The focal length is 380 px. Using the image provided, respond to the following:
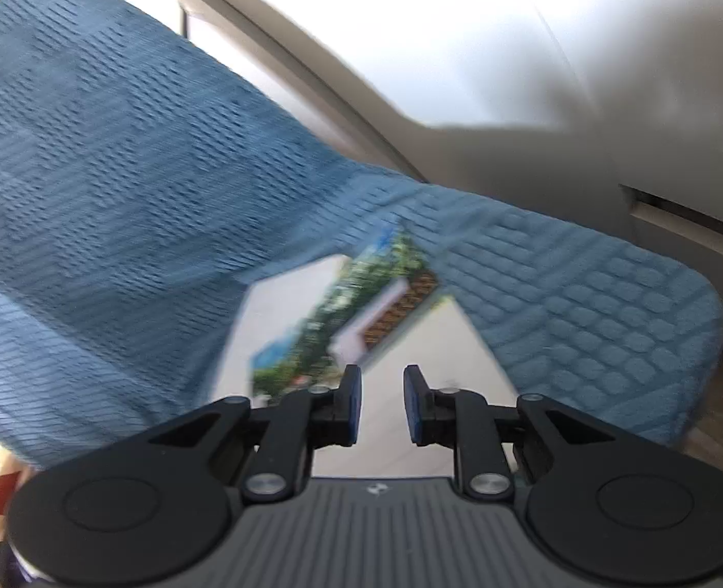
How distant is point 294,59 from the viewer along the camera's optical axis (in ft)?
1.370

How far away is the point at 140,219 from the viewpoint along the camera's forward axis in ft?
1.124

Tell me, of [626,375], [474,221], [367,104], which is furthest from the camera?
[367,104]

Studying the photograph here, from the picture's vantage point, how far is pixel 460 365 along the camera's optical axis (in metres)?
0.183

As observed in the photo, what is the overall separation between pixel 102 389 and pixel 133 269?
198 mm

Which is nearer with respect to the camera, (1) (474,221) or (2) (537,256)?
(2) (537,256)

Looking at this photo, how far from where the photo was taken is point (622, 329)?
13.0 centimetres

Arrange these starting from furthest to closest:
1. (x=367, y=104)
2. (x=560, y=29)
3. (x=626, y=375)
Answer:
(x=367, y=104), (x=560, y=29), (x=626, y=375)

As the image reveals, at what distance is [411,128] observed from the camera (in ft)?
1.359

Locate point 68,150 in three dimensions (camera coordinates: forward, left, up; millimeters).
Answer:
(285, 307, 145)

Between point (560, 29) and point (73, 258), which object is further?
point (73, 258)

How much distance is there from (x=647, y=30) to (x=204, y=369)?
495mm

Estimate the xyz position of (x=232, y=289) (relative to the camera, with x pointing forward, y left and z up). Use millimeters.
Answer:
(413, 147, 5)

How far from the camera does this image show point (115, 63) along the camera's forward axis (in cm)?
27.0

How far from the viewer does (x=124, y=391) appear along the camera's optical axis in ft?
1.397

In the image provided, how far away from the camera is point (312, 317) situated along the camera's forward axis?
0.995 ft

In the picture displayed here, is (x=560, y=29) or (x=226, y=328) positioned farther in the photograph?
(x=226, y=328)

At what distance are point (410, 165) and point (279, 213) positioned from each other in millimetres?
214

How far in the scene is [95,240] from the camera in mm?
329

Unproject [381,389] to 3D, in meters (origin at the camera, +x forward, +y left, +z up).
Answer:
(0.213, -0.011, -0.055)

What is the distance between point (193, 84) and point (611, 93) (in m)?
0.357

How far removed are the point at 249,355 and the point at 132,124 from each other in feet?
0.866

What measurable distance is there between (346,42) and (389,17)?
8.8cm
